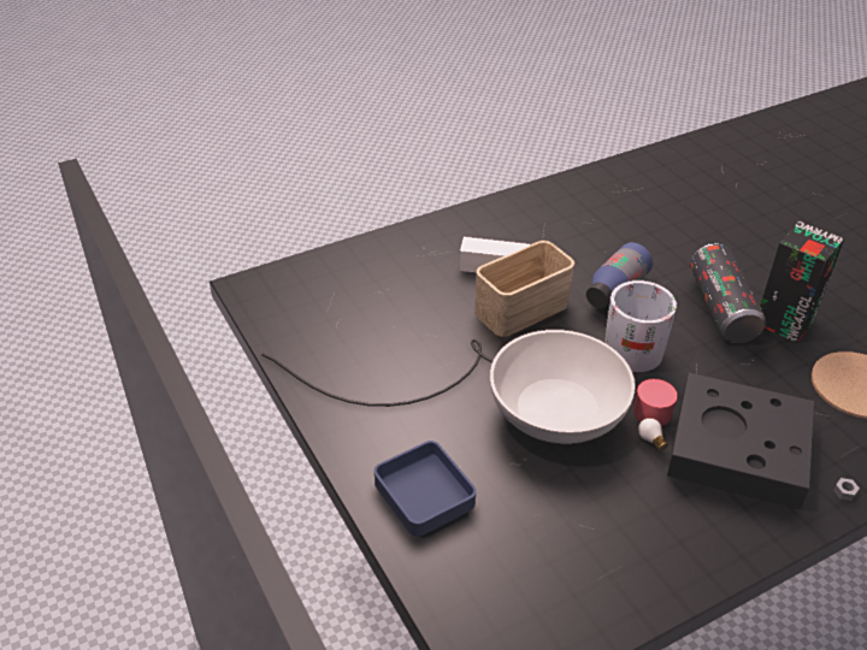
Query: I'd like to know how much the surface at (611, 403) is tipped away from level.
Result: 42°
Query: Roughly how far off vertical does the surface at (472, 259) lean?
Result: 0°
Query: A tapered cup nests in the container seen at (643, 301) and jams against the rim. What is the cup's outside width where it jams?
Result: 0.066m
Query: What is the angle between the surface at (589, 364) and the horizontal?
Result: 51°
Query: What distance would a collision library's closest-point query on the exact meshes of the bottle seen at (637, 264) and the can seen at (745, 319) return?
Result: 0.049m
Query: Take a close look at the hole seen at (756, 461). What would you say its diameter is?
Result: 0.019m
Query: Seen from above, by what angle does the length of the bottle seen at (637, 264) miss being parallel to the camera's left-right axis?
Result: 52°
